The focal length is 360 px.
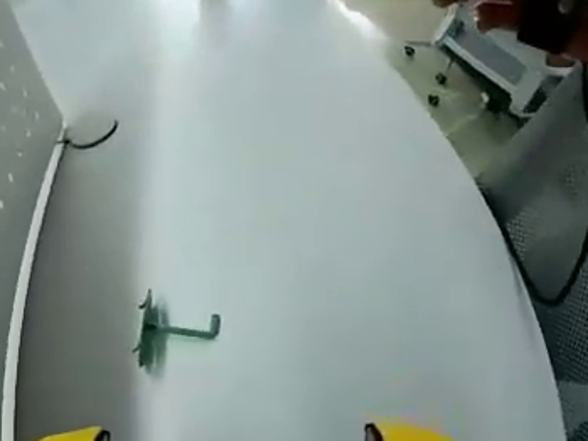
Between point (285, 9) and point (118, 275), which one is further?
point (285, 9)

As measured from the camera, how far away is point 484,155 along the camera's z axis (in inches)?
55.08

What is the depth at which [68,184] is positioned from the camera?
0.840 feet

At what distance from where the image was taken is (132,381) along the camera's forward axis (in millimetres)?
168

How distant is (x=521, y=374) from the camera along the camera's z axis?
18.0 cm

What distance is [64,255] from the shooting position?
0.703 ft

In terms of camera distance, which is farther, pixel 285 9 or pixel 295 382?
pixel 285 9

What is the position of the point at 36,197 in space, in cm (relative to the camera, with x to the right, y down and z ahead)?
(-20.3, -2.5, 23.1)

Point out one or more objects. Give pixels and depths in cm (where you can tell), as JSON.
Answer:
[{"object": "small green hook", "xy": [149, 334], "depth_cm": 17.5}, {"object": "white table", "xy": [331, 223], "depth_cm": 23.9}, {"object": "dark cable", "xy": [93, 143]}]

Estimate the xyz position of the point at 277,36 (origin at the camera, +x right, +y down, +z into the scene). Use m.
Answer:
(-0.013, -0.239, 0.417)

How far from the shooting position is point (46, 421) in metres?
0.145

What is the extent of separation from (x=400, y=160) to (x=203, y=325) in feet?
0.652

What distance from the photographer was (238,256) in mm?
220

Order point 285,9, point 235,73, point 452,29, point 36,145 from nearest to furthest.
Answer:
point 36,145
point 235,73
point 285,9
point 452,29

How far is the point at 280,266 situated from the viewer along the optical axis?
0.715 feet

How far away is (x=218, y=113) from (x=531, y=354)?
0.316 meters

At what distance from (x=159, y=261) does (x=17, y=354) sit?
0.117 meters

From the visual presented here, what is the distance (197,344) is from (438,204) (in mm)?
197
